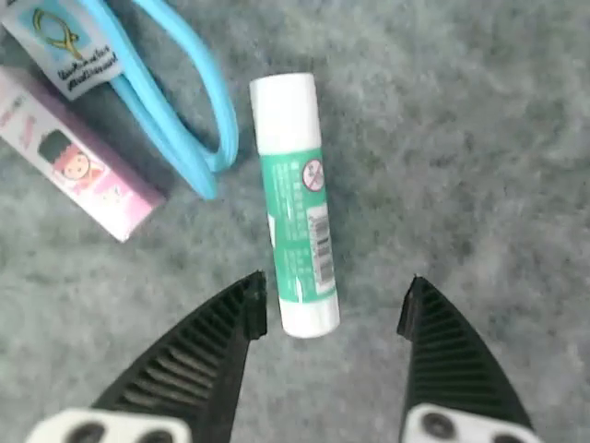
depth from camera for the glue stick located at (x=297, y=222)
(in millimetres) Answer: 134 mm.
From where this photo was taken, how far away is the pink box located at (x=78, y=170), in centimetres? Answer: 13.2 cm.
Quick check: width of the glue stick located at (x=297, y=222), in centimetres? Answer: 2.0 cm.
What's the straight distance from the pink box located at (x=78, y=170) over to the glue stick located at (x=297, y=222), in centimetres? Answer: 7.1 cm.
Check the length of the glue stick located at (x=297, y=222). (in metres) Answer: 0.085 m.
